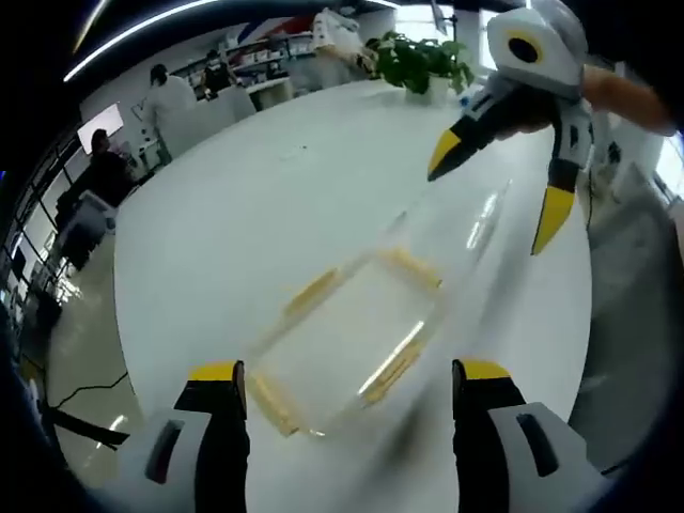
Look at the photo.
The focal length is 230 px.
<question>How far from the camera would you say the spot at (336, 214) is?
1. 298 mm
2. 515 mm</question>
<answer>1</answer>
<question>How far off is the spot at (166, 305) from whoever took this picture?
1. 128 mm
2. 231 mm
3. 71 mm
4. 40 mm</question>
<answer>2</answer>
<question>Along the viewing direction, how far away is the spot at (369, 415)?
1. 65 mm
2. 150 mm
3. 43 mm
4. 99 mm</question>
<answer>2</answer>
